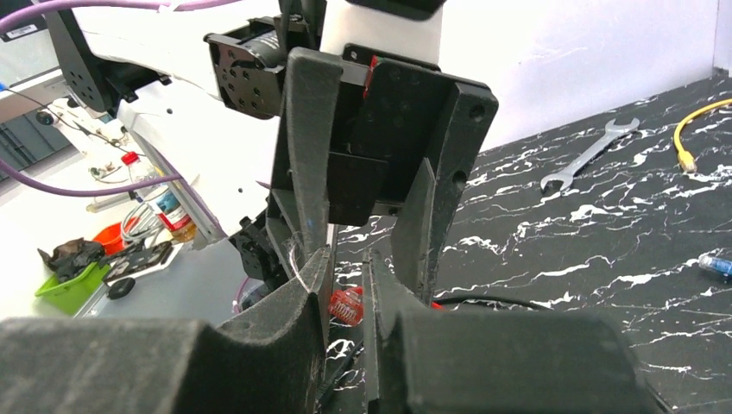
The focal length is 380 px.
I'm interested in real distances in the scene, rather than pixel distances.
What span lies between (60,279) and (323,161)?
2.66 metres

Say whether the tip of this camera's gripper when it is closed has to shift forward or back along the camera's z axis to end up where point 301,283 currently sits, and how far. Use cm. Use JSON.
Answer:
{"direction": "back", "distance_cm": 4.7}

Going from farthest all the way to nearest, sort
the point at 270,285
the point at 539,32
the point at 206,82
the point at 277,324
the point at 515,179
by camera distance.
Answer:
1. the point at 539,32
2. the point at 515,179
3. the point at 270,285
4. the point at 206,82
5. the point at 277,324

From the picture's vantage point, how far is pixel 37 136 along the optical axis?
7.432 feet

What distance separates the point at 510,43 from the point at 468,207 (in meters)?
0.32

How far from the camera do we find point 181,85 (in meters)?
0.44

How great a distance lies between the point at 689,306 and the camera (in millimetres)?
335

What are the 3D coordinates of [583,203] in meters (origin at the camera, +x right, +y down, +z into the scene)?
(0.289, -0.010, 0.496)

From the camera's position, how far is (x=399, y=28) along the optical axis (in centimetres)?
16.9

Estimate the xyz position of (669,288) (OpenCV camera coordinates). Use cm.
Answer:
(29.1, 7.5, 35.6)

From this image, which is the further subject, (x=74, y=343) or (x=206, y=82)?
(x=206, y=82)

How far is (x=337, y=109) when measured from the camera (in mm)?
171

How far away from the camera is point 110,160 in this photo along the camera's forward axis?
1.21 metres

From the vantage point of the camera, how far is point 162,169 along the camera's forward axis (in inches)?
27.11

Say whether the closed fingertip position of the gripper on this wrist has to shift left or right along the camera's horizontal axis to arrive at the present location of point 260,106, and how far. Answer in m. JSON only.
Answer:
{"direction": "left", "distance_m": 0.071}

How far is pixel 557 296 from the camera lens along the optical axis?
393 mm

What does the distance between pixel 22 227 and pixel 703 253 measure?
307.7 cm

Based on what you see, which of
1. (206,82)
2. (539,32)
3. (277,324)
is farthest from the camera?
(539,32)

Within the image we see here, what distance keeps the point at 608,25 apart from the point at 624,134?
0.694ft

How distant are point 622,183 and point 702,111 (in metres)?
0.21

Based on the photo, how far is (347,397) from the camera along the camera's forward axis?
385 mm

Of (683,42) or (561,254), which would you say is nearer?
(561,254)

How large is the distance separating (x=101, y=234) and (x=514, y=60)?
2.59 meters

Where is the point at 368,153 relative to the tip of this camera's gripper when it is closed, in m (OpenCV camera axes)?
(0.009, -0.046, 0.038)

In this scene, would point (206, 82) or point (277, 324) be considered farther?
point (206, 82)

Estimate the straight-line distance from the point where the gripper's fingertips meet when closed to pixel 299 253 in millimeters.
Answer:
42

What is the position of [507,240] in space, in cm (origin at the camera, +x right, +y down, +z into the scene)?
(18.5, 3.9, 49.0)
